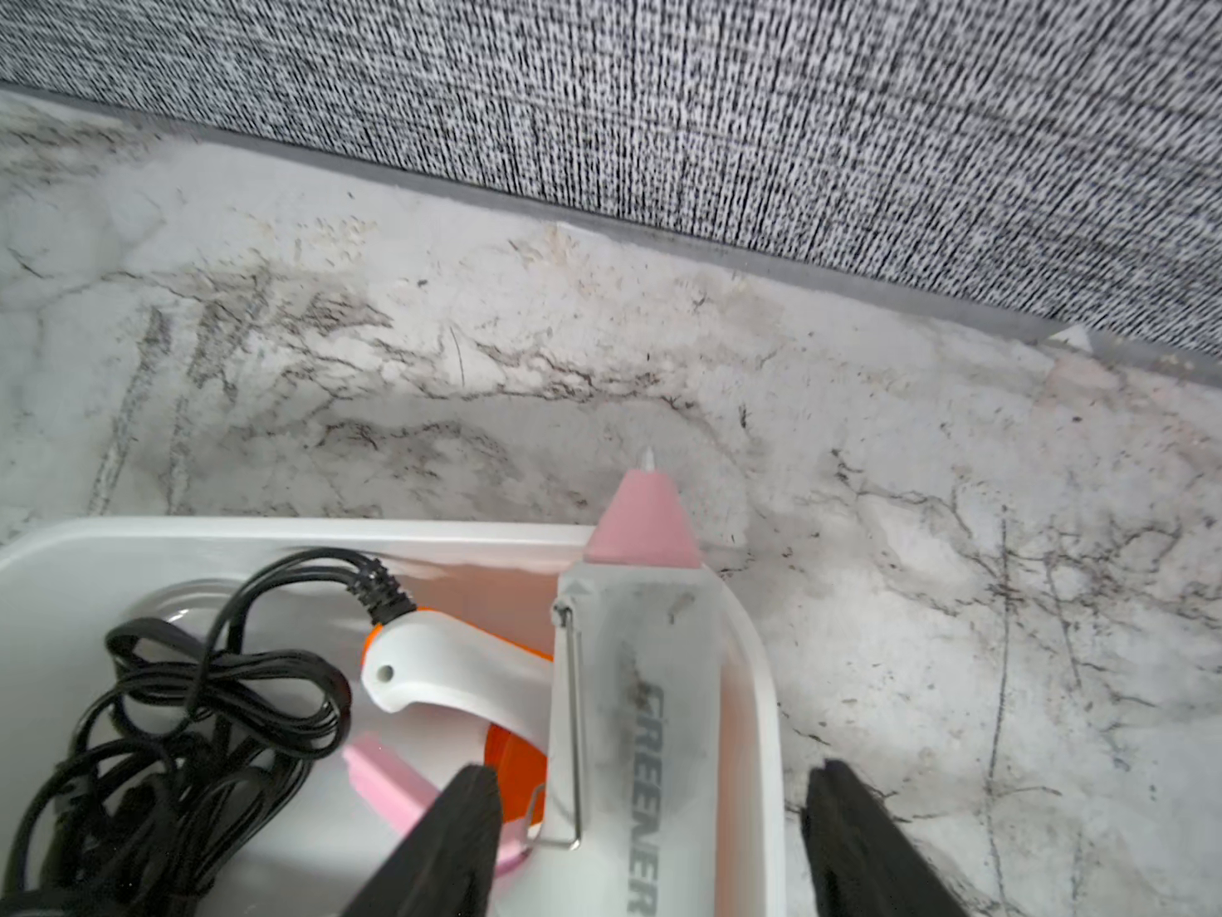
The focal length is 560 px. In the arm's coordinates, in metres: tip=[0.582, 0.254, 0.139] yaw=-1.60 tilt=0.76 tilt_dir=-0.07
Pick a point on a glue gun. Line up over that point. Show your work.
Glue gun: at (634, 692)
Spot straight below the gripper: (653, 774)
Gap right in the image ≈ -0.004 m
Gap up in the image ≈ 0.016 m
Image right, in the arm's axes = (cos(yaw), sin(yaw)) = (cos(-1.60), sin(-1.60)) = (-0.029, -1.000)
Image up, in the arm's axes = (-sin(yaw), cos(yaw)) = (1.000, -0.029)
Move = gap right · image right + gap up · image up = -0.004 · (-0.029, -1.000) + 0.016 · (1.000, -0.029) = (0.016, 0.004) m
New position = tip + move = (0.582, 0.254) + (0.016, 0.004) = (0.598, 0.258) m
Distance to move = √(0.016² + 0.004²) = 0.016 m
Lined up before moving (within 0.02 m)? 0.016 < 0.02, so yes
